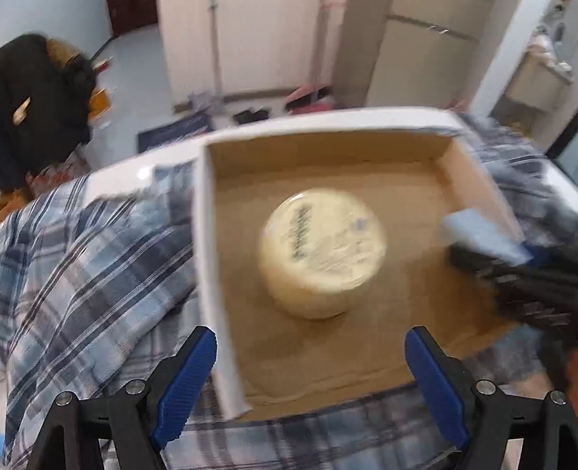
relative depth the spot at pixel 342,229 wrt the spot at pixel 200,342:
5.8cm
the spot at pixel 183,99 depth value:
142.4cm
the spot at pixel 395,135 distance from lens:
22.2cm
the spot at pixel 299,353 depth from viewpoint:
16.0cm
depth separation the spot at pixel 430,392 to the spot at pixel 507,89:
116.1cm
